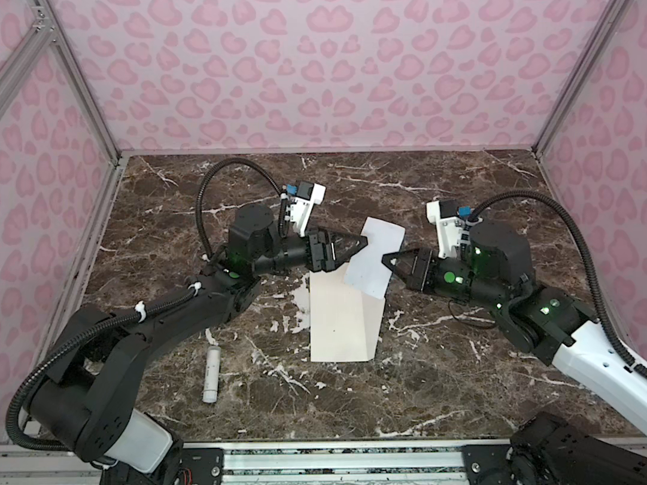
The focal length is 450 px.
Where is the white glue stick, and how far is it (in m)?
(213, 360), 0.856 m
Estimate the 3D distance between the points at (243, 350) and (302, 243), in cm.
30.6
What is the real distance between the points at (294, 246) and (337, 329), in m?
0.280
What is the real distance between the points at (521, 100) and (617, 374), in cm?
83.0
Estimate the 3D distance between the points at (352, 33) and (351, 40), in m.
0.017
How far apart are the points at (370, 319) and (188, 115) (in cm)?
68.9
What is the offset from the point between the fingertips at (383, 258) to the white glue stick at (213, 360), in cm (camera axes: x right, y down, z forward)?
-30.3, 21.3, 12.0
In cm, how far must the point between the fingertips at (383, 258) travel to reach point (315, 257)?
11.8
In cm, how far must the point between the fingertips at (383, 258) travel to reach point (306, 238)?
13.3
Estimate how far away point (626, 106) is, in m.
0.962
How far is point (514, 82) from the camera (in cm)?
110.9
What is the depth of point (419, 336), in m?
0.902
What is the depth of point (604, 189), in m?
1.031
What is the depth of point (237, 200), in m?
1.131
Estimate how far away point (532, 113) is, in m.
1.189
